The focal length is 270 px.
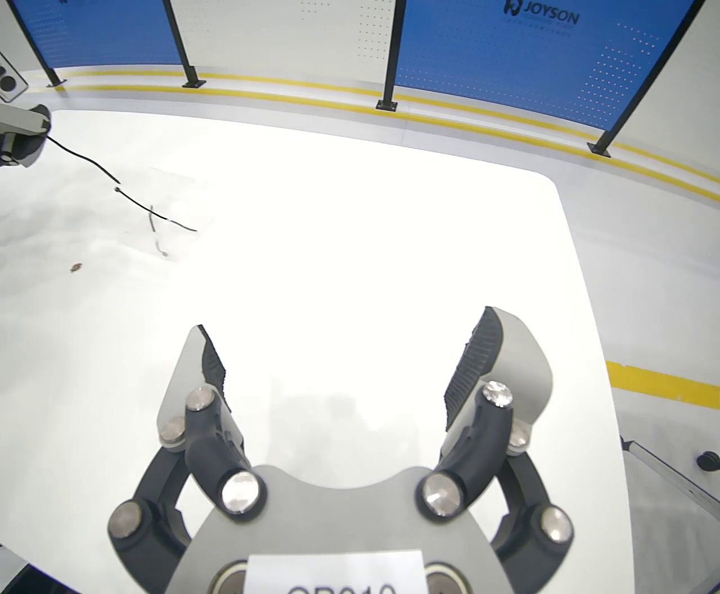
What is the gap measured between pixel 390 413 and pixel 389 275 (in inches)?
5.57

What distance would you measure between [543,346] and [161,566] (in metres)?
0.305

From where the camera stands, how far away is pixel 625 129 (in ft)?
5.096

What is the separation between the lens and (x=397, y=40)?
1.399 meters

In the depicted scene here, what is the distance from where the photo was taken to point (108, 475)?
196 mm

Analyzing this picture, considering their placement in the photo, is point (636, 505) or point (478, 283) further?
point (636, 505)

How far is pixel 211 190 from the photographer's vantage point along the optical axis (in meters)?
0.372

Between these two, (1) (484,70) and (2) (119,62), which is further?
(2) (119,62)

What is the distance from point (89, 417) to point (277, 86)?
7.124ft

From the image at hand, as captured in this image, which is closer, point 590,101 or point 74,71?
point 590,101

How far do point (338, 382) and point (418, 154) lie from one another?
1.259ft

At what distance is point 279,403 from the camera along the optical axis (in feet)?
0.743

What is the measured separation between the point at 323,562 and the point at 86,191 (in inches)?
20.78

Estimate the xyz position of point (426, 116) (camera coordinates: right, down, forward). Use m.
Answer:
(0.488, -1.175, 1.659)

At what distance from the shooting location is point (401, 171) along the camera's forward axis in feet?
1.330

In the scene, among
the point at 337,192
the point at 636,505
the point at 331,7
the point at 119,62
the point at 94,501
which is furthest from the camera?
the point at 119,62

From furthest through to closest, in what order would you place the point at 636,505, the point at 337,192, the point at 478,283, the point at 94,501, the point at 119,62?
1. the point at 119,62
2. the point at 636,505
3. the point at 337,192
4. the point at 478,283
5. the point at 94,501

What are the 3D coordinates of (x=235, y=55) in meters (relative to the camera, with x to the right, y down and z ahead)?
(-0.709, -1.546, 1.592)

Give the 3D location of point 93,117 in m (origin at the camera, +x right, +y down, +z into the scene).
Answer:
(-0.482, -0.350, 0.471)

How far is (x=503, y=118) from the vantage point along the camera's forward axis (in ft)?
5.602

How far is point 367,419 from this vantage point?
0.221 meters

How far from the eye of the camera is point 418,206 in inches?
14.31

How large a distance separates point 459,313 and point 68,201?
530mm
